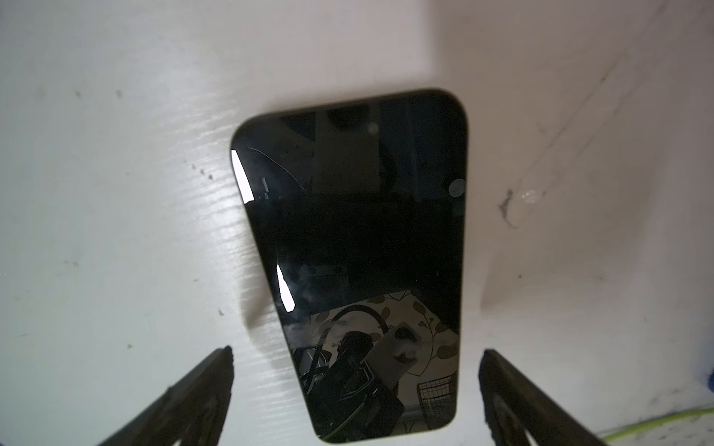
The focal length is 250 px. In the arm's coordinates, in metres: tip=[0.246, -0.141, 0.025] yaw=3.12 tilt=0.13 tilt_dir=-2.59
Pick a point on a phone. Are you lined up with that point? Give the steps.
Phone: pixel (350, 174)
Where the gripper would land: (353, 343)
Gap right in the picture ≈ 0.000 m
Gap up in the picture ≈ 0.066 m
Picture right, in the arm's axes = (cos(yaw), sin(yaw)) = (cos(3.12), sin(3.12)) = (-1.000, 0.022)
Picture up, in the arm's axes = (-sin(yaw), cos(yaw)) = (-0.022, -1.000)
Move = gap right × picture right + gap up × picture up = 0.000 × (-1.000, 0.022) + 0.066 × (-0.022, -1.000) = (-0.001, -0.066) m
Goal = tip + move = (0.246, -0.141) + (-0.001, -0.066) = (0.245, -0.207) m
Length of the move = √((-0.001)² + (-0.066)²) = 0.066 m
Lined up (within 0.02 m)? 0.066 ≥ 0.02, so no
